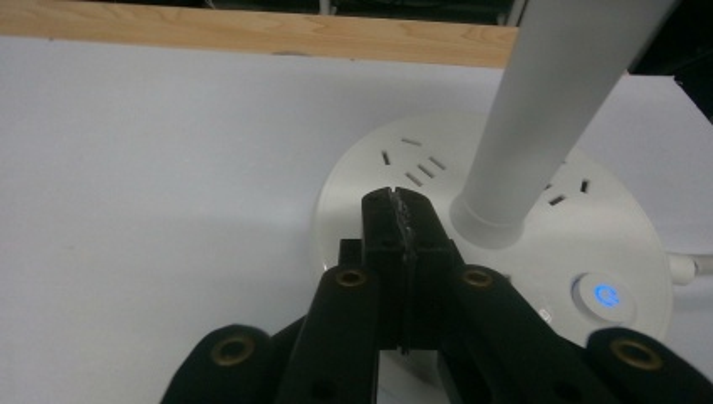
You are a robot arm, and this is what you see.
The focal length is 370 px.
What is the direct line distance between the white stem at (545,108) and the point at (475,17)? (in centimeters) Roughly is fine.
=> It comes to 179 centimeters.
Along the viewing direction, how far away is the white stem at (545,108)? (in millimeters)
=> 82 millimeters or so.
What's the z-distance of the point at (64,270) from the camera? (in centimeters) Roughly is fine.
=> The camera is 14 centimeters from the point at (64,270).
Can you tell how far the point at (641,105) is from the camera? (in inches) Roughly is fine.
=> The point at (641,105) sits about 9 inches away.
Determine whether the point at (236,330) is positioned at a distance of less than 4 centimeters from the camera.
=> No.
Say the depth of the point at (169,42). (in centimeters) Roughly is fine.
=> It's about 28 centimeters away.
